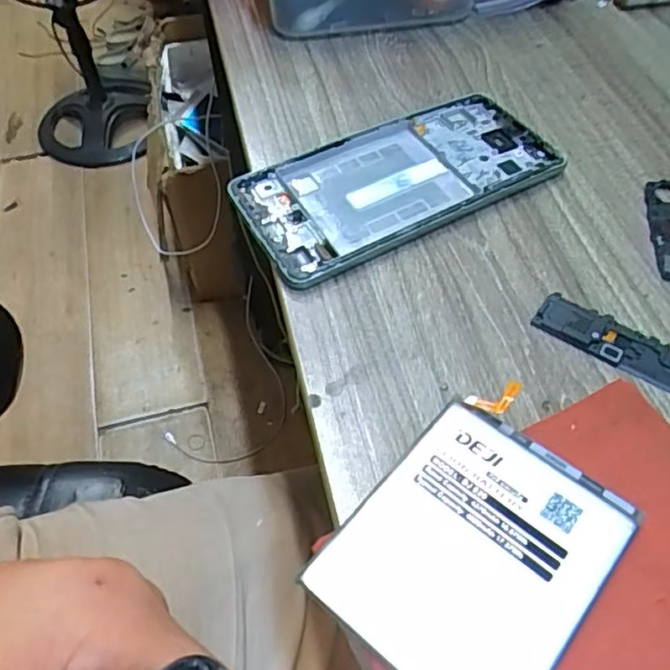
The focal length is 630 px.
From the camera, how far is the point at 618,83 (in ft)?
1.172

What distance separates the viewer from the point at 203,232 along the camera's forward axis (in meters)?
1.040

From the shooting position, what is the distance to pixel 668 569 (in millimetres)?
168

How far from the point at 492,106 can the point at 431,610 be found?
26.8 cm

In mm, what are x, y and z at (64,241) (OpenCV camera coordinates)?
(-550, -190, 1273)

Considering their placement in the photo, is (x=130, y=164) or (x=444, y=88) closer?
(x=444, y=88)

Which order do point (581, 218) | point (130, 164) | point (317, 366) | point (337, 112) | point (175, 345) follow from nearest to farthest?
point (317, 366), point (581, 218), point (337, 112), point (175, 345), point (130, 164)

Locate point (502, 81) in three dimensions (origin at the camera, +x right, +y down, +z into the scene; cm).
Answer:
(9.7, -14.7, 36.2)

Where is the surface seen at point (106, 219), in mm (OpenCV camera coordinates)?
(-492, -248, 1347)

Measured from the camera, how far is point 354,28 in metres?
0.387

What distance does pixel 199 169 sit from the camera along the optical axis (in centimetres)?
95.4

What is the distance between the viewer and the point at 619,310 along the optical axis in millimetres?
266

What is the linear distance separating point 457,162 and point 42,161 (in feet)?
4.575

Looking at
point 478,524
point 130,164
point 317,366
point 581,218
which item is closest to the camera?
point 478,524

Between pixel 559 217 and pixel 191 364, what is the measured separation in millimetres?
928

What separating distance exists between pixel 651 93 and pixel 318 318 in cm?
23.9

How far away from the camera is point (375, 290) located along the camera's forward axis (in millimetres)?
275

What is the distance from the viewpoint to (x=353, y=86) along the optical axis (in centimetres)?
35.9

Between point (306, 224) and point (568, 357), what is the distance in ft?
0.421

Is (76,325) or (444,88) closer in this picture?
(444,88)

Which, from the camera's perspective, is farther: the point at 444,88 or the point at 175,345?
the point at 175,345

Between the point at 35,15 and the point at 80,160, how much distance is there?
0.549 meters

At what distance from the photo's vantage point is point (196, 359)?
3.727 ft
